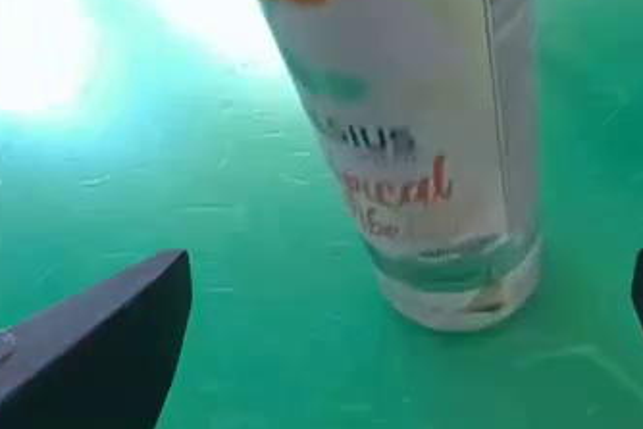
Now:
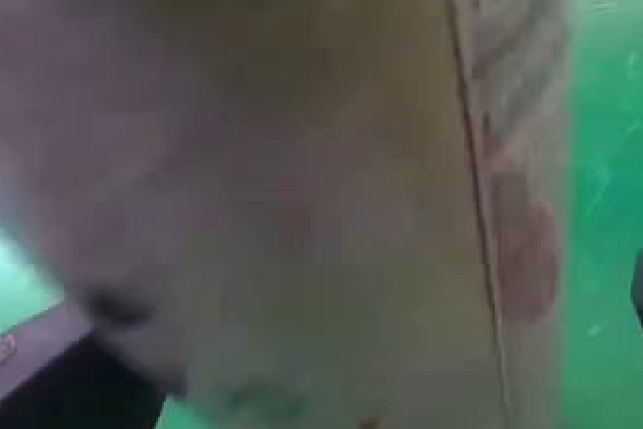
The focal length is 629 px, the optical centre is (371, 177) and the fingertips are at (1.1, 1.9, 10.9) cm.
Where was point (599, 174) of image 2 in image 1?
[619, 98]
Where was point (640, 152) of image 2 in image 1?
out of view
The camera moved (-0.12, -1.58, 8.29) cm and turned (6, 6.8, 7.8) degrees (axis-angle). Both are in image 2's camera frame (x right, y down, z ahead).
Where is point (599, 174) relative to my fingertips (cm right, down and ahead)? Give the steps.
Match in image 1: (619, 98)
Lens distortion: small
Corrected for the turn = (619, 98) rotated by (-6, -6.8, -7.8) degrees = (527, 139)
Shift in x = 527 - 599 = -72 px
Pixels from centre = 527 - 371 = 156 px
Depth = (focal length · move right - pixels from centre · move ahead) / shift = (629 · (-0.12) - 156 · 8.29) / (-72) = (-75.48 - 1293.24) / (-72) = -1368.72 / (-72) = 19.0 cm
Right of the camera = (x - centre x) · depth / focal length = (599 - 371) · 19.0 / 629 = 6.9 cm
Down from the camera = (y - centre y) · depth / focal length = (174 - 177) · 19.0 / 629 = -0.1 cm
Offset = (right, down, depth) - fingertips = (6.9, -0.1, 19.0) - (1.1, 1.9, 10.9) = (5.8, -2.0, 8.1) cm
Is that point where the fingertips would close? no
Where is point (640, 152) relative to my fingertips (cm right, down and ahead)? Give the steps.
Match in image 1: out of view, so can't triangulate
Depth ≈ 19.3 cm
Right of the camera = (x - centre x) · depth / focal length = (640 - 371) · 19.3 / 629 = 8.3 cm
Down from the camera = (y - centre y) · depth / focal length = (152 - 177) · 19.3 / 629 = -0.8 cm
Offset = (right, down, depth) - fingertips = (8.3, -0.8, 19.3) - (1.1, 1.9, 10.9) = (7.2, -2.7, 8.4) cm
Is that point where the fingertips would close? no
